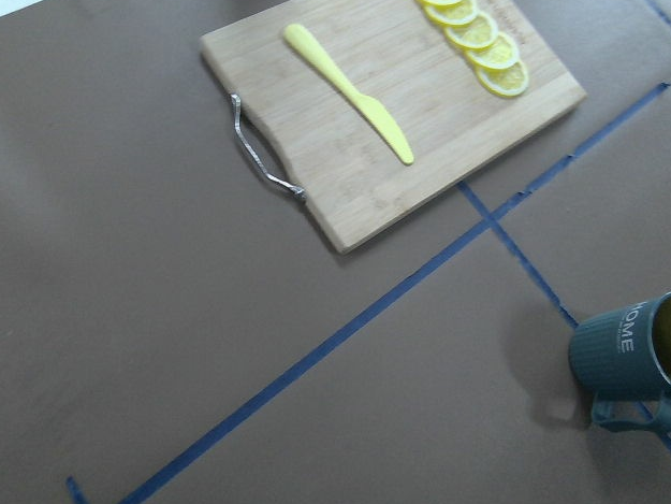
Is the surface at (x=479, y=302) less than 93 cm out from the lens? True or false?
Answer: true
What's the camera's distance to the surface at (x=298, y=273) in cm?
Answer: around 42.0 cm
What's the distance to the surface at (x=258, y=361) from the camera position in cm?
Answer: around 39.0 cm
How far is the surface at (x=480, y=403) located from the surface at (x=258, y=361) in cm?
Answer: around 18.8 cm
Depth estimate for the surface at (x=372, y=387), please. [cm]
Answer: around 40.2 cm
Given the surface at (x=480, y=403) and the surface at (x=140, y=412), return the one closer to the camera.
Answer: the surface at (x=140, y=412)
